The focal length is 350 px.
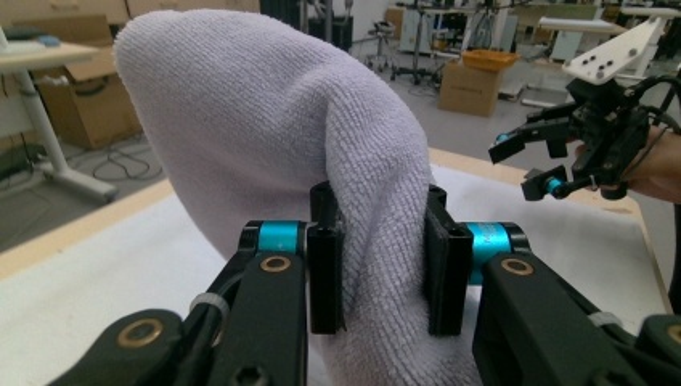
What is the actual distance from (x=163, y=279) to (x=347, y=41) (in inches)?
167.81

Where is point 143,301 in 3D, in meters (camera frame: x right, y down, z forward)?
(-0.163, 0.090, 0.286)

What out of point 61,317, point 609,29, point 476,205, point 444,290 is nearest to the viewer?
point 444,290

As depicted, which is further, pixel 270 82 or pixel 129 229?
pixel 129 229

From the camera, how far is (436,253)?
79 millimetres

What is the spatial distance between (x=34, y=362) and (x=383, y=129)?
297mm

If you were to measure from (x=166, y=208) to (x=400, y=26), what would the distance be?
15.486 feet

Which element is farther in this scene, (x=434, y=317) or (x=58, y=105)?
(x=58, y=105)

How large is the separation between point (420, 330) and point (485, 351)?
1.4cm

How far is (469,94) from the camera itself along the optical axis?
104.91 inches

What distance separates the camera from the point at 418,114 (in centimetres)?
268.9

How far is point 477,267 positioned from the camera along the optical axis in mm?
79

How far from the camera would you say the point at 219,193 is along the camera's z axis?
0.409 feet

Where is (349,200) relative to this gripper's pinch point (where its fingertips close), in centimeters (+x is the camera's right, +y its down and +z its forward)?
(-0.7, -0.6, -2.7)

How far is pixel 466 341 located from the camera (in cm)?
7.9

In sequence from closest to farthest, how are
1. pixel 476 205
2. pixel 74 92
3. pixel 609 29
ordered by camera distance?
pixel 476 205
pixel 74 92
pixel 609 29

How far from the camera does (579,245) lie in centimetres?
36.9

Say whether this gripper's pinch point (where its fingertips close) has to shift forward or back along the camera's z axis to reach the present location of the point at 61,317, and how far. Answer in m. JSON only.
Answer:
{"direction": "forward", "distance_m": 0.157}

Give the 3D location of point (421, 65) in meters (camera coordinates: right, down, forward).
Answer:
(0.929, -1.469, 4.002)

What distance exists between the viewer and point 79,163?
72.71 inches

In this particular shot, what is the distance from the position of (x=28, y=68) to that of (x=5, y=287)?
121.3 cm

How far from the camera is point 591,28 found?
2.733 meters

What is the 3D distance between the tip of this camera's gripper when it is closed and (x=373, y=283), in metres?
0.035

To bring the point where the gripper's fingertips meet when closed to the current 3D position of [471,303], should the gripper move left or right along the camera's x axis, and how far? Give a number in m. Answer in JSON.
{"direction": "right", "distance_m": 0.022}

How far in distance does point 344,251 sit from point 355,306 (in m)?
0.013

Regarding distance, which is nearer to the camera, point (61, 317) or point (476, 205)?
point (61, 317)

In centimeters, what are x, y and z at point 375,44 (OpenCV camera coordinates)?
(44.4, -193.2, 452.2)
